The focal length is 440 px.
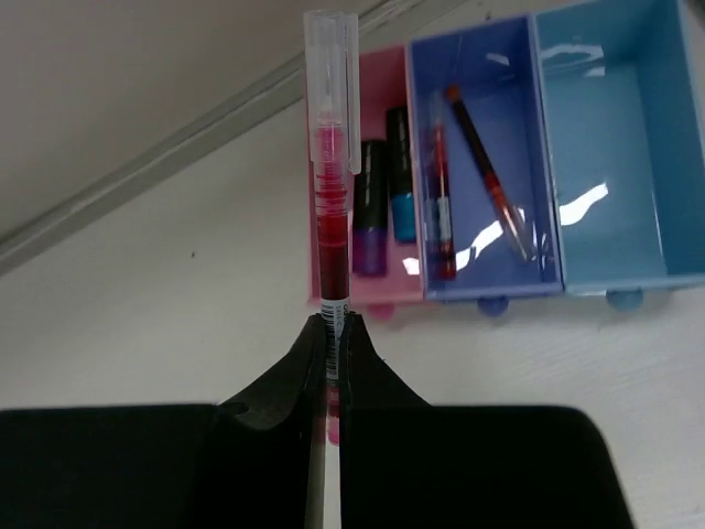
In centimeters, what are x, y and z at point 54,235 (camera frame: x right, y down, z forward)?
(-32.1, -3.5, 46.1)

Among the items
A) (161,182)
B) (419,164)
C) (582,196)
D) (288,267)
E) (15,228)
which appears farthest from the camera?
(15,228)

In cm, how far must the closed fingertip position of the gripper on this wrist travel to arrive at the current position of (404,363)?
18.5

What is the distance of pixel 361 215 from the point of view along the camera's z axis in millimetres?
325

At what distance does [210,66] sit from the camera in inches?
14.51

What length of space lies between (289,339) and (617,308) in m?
0.233

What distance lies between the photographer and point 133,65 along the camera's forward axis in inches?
13.36

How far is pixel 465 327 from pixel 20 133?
0.395 m

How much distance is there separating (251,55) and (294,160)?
9.8cm

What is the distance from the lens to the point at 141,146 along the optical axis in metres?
0.430

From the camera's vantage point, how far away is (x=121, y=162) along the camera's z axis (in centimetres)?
44.2

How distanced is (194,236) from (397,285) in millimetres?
197

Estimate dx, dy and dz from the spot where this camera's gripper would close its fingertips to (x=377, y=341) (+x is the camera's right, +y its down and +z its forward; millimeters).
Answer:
(22, 36, 182)

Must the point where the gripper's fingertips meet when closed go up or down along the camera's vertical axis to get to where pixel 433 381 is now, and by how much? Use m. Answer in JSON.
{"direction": "down", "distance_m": 0.063}

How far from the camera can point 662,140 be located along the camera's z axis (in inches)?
10.25

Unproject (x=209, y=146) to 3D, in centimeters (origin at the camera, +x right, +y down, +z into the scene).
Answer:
(-13.5, -11.4, 40.5)

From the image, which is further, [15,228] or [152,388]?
[15,228]

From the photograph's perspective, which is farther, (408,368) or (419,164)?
(408,368)

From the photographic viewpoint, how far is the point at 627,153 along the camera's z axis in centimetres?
28.6

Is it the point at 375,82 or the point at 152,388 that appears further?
the point at 152,388

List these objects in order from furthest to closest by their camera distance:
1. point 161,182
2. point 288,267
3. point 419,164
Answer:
point 161,182 → point 288,267 → point 419,164

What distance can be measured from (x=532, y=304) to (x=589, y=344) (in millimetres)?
43

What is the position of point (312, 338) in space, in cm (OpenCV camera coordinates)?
(-1.1, 1.9, 11.8)

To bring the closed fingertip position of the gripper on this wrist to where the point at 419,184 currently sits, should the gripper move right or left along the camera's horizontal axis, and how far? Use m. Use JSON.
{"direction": "right", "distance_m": 0.044}

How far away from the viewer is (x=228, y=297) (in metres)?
0.377

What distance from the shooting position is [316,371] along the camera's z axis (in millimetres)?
95

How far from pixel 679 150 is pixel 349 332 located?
9.16 inches
